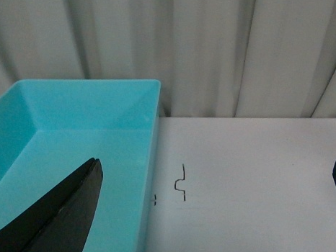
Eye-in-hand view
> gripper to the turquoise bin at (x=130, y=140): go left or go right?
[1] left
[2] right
1
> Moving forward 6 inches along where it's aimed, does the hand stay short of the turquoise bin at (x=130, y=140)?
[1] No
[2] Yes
2
